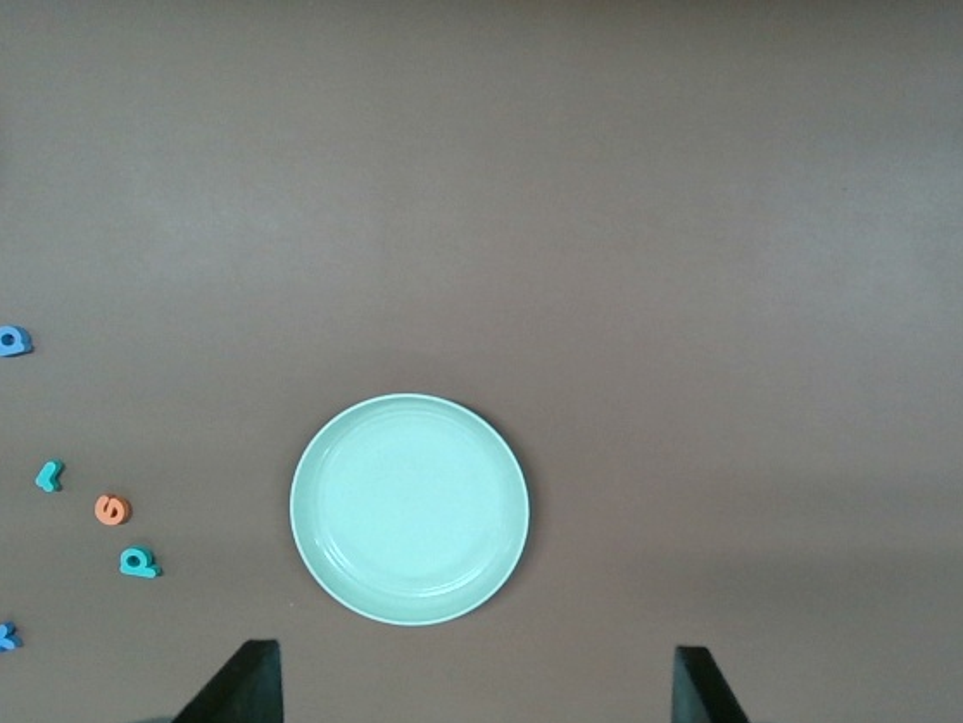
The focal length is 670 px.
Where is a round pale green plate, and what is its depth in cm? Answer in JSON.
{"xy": [409, 513], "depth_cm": 57.4}
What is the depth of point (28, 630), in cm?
60.2
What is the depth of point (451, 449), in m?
0.564
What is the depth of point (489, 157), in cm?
53.8
